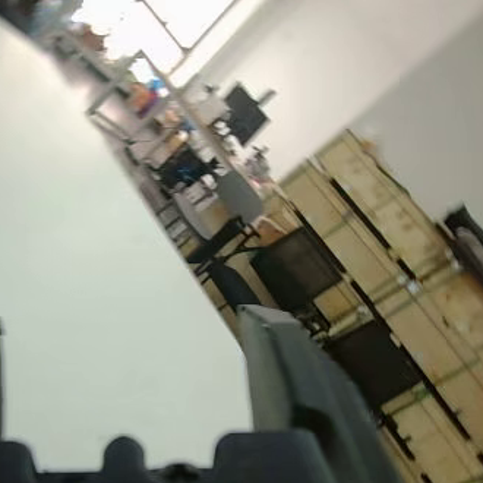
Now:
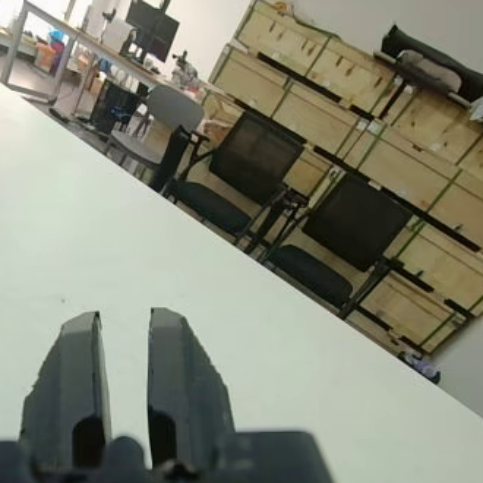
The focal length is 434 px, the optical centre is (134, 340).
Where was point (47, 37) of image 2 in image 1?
[147, 82]
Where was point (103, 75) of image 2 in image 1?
[183, 134]
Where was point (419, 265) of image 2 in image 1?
[409, 431]
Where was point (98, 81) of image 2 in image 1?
[178, 138]
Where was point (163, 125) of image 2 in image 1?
[223, 205]
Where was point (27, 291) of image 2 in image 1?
[73, 420]
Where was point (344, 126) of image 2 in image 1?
[386, 274]
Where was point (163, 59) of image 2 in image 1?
[243, 145]
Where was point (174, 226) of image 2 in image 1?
[221, 348]
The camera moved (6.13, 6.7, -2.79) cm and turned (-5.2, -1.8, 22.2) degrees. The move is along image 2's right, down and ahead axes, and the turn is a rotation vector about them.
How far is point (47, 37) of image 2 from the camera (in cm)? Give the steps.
Match in image 1: (147, 82)
Lens distortion: small
With the camera's turn undone = (147, 82) rotated by (5.2, 1.8, -22.2) degrees = (49, 40)
Parallax in y = 40 − 37 = 3 px, too small to triangulate
Estimated depth ≈ 434.8 cm
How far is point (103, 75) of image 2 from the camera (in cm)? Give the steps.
Match in image 1: (183, 134)
Lens distortion: small
With the camera's turn undone = (183, 134) rotated by (5.2, 1.8, -22.2) degrees = (106, 78)
Parallax in x = 106 − 103 = 3 px, too small to triangulate
Estimated depth ≈ 407.4 cm
